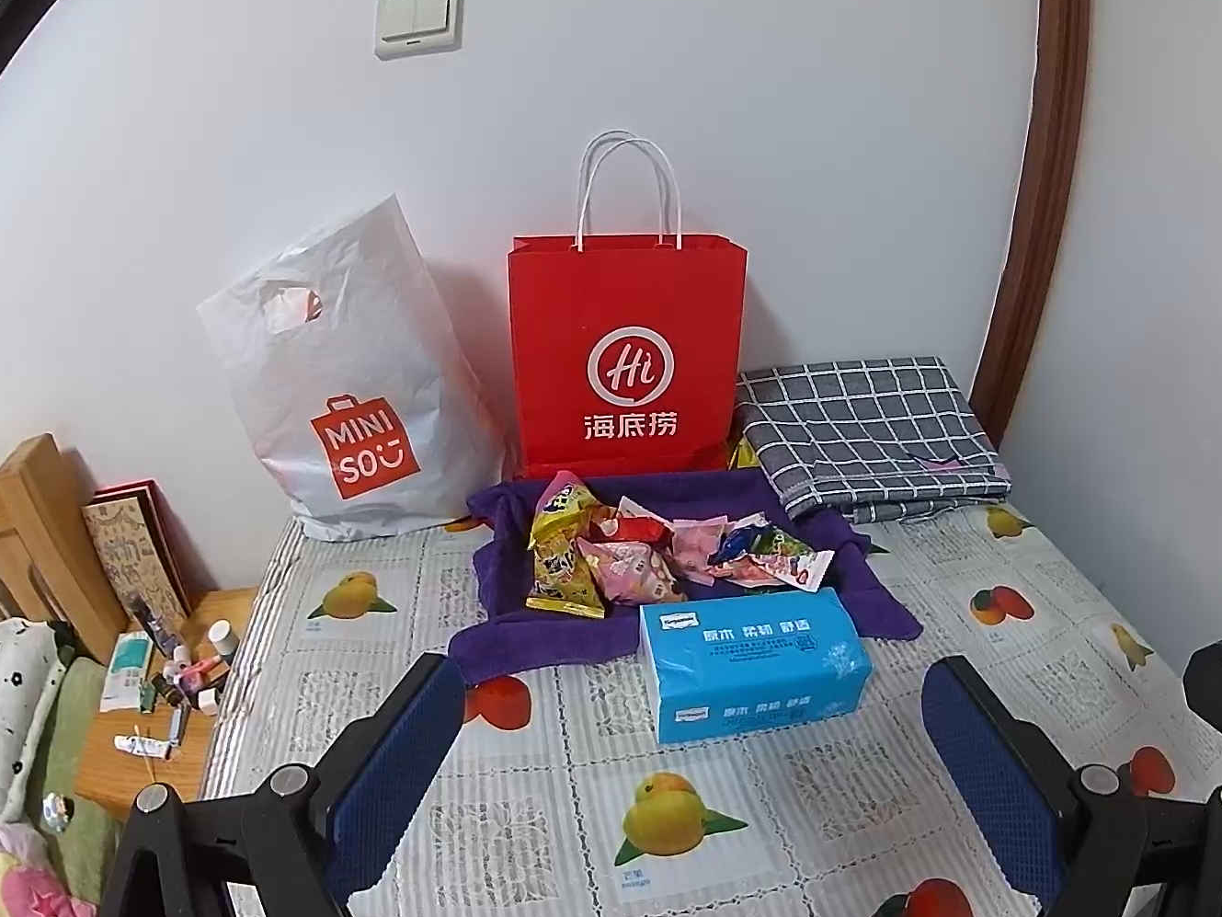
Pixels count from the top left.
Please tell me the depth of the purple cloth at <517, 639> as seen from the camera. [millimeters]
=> 408 millimeters
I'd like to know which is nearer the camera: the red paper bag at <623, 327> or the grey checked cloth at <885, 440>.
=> the red paper bag
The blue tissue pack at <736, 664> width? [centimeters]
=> 10.0 centimeters
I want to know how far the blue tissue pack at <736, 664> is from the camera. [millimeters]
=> 368 millimeters
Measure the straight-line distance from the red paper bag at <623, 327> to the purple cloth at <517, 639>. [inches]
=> 11.7 inches
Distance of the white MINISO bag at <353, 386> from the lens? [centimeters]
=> 42.9 centimeters
